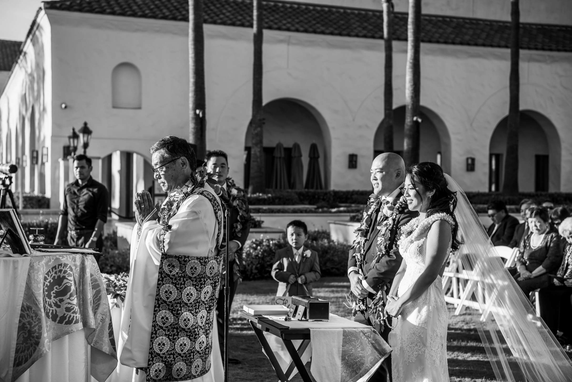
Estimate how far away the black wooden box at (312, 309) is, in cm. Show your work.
Edge pixels: (291, 303), (329, 304)
True size ~ 25.6 cm
Size in the image = sqrt((329 - 291)**2 + (304 - 303)**2) = 38 px
Focal length ~ 620 px
Distance from the camera = focal length * true size / size in the image = 620 * 25.6 / 38 = 417.7 cm
